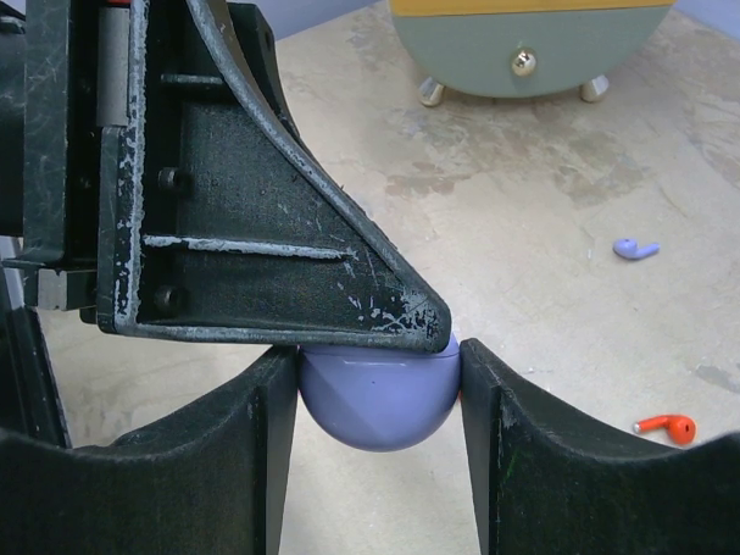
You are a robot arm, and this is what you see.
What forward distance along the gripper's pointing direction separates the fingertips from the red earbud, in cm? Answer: About 3.4 cm
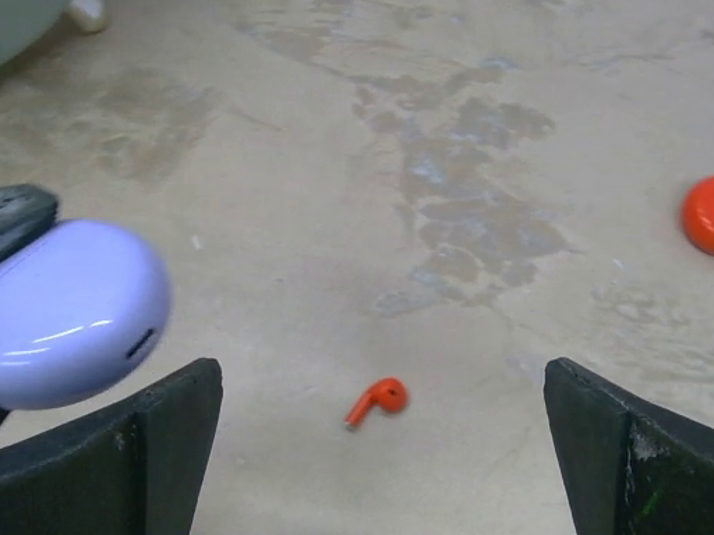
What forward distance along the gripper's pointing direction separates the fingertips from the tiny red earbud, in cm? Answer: About 5.2 cm
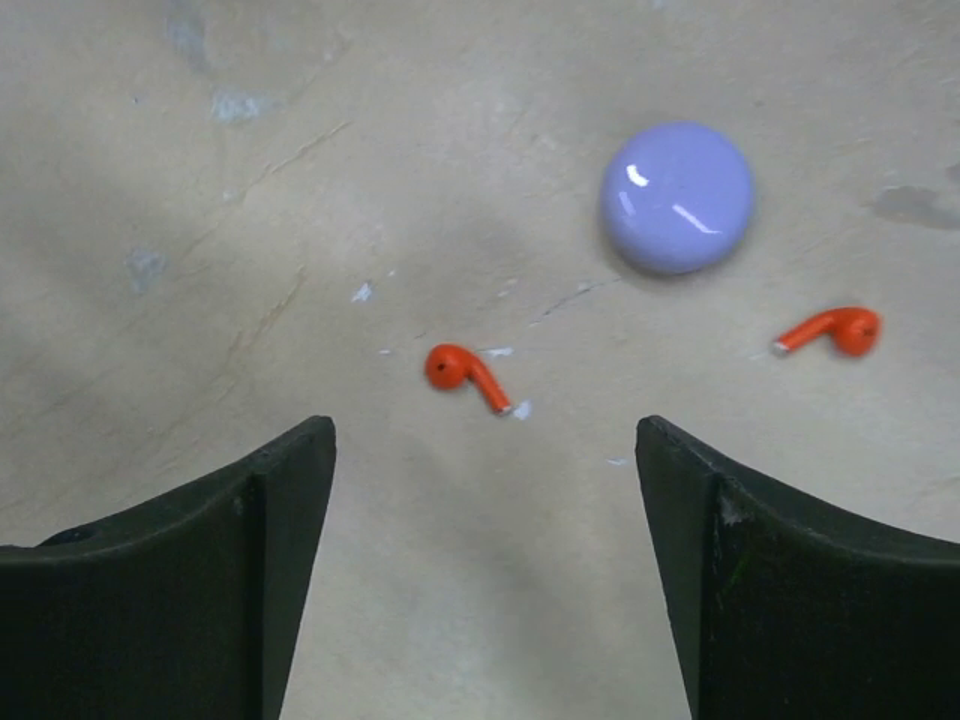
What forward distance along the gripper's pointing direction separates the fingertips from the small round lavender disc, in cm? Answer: About 8.1 cm
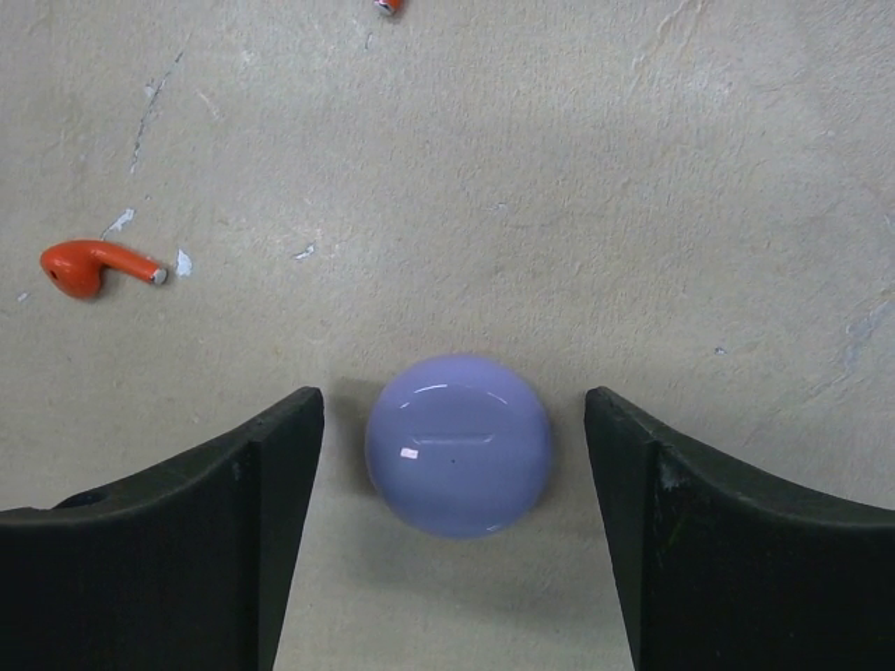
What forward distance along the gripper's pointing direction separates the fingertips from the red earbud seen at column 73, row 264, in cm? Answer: About 2.9 cm
